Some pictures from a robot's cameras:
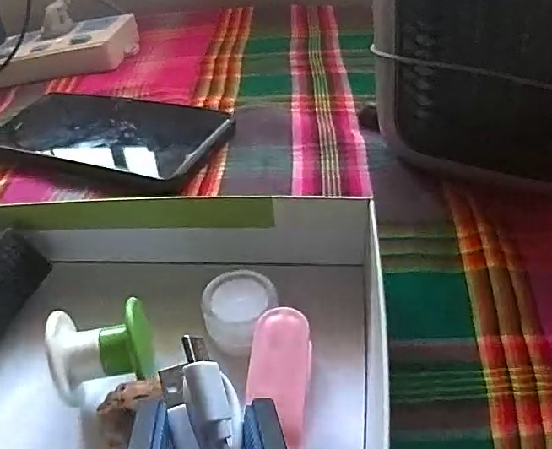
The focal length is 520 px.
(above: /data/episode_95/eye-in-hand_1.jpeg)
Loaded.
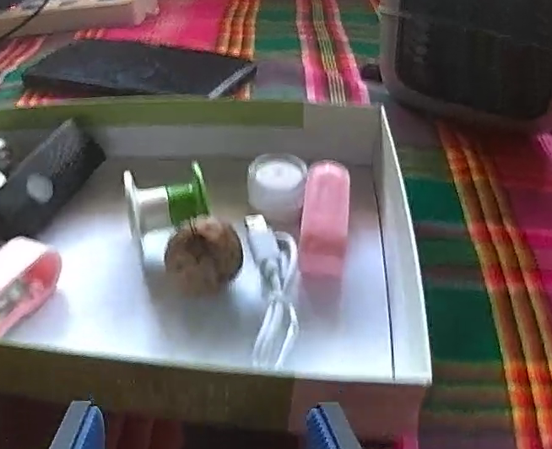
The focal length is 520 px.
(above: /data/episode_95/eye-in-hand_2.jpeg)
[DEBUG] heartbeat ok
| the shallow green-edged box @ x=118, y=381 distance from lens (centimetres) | 13.8 |
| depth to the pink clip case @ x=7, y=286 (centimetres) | 16.8 |
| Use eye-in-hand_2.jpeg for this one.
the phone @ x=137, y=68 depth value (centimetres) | 33.2 |
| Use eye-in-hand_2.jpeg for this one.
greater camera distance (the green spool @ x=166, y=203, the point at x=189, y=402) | green spool @ x=166, y=203 |
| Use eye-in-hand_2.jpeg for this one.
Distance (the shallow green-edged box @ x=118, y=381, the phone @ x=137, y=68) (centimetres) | 25.1 |
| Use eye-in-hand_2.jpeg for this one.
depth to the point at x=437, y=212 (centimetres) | 23.9 |
